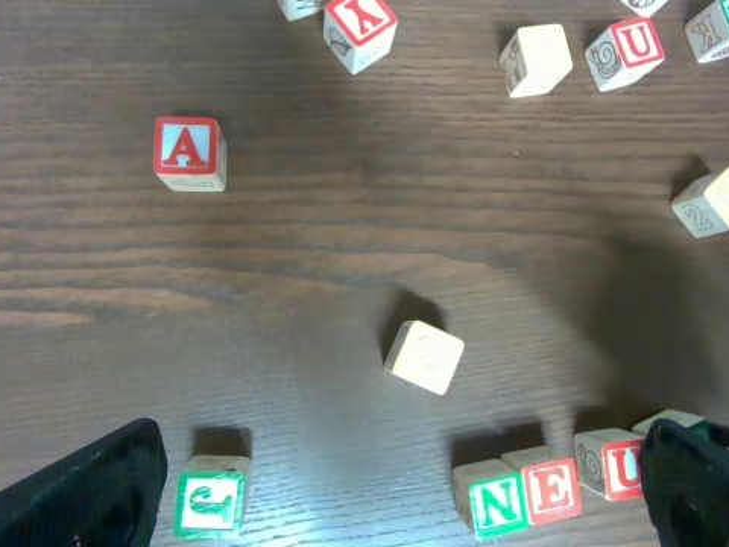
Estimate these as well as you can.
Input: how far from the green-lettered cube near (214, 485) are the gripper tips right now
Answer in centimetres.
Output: Around 17.1 cm to the green-lettered cube near (214, 485).
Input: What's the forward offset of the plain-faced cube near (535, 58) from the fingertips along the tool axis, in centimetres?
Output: Around 24.3 cm to go.
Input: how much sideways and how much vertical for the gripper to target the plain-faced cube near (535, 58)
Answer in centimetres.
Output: 8.1 cm right and 5.9 cm up to line up with the plain-faced cube near (535, 58).
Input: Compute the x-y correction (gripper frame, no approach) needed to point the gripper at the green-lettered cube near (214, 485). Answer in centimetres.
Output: The sideways and vertical offset from the gripper's axis to the green-lettered cube near (214, 485) is 8.5 cm left and 11.7 cm down.
